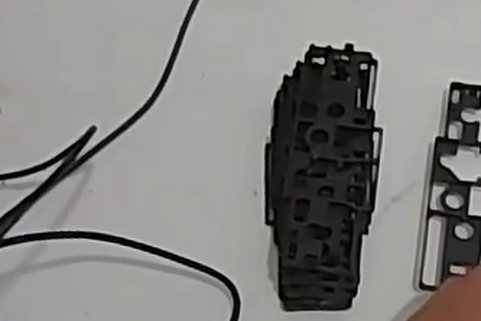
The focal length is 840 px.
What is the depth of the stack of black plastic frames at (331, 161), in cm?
42.5
